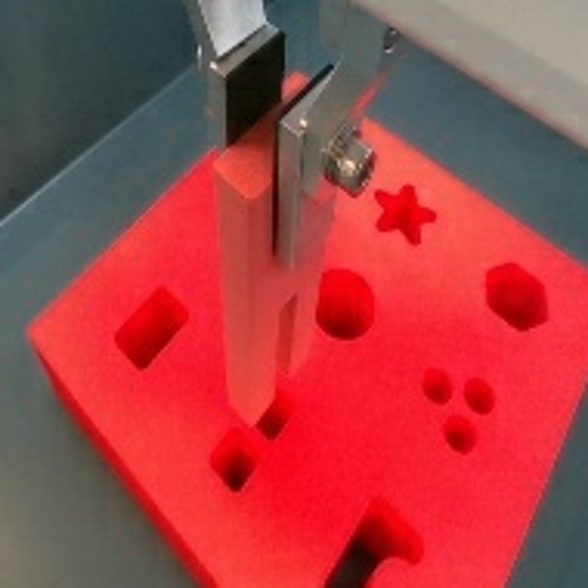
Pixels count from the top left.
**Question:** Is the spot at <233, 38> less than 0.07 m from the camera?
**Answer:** no

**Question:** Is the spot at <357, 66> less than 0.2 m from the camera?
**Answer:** yes

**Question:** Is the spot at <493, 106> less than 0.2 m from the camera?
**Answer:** no

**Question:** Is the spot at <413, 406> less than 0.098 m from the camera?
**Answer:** no

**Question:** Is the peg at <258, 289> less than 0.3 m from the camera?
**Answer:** yes

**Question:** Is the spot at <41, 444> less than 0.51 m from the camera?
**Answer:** yes

